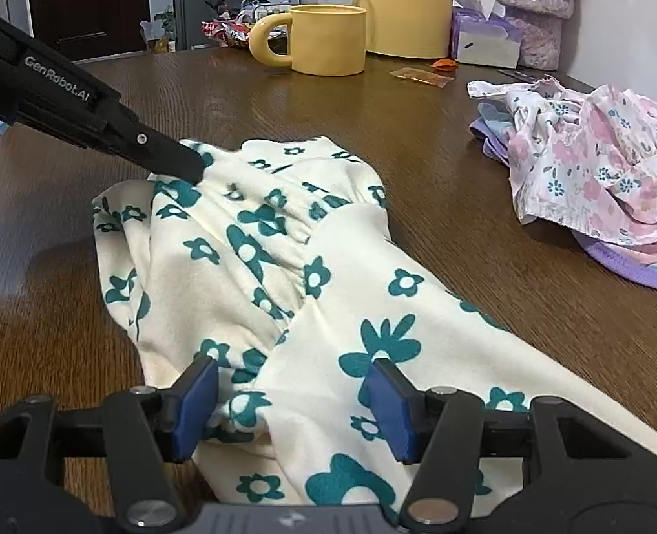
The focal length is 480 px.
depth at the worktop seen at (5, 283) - 209 millimetres.
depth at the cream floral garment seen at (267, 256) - 178 millimetres.
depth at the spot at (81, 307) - 200 millimetres.
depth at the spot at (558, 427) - 76 millimetres.
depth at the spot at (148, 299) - 154 millimetres.
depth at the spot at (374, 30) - 620 millimetres.
